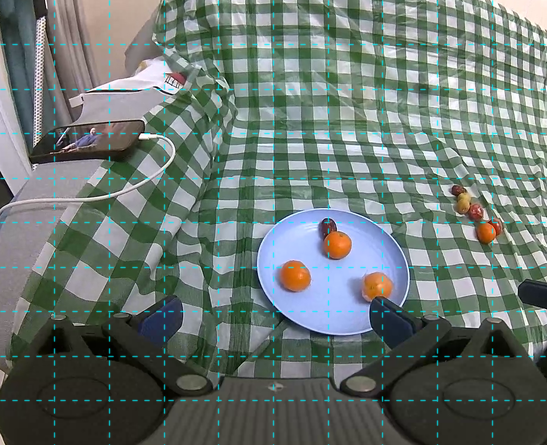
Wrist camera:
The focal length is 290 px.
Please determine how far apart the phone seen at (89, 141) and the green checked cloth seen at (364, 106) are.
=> 0.576 m.
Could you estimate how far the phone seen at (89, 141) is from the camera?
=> 0.299 m.
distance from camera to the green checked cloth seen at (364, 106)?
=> 0.618 m.
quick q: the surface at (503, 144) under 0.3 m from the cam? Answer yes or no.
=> No.
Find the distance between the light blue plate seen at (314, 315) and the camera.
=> 0.327 m.
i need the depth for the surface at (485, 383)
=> 0.047 m.
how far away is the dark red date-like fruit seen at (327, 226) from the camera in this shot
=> 0.411 m.
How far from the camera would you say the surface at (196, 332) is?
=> 0.264 m.
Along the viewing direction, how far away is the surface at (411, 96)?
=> 0.611 m.
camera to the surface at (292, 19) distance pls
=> 0.542 m.
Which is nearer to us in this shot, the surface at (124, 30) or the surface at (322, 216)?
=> The surface at (322, 216).
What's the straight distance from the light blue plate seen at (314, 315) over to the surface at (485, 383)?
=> 0.290 m.
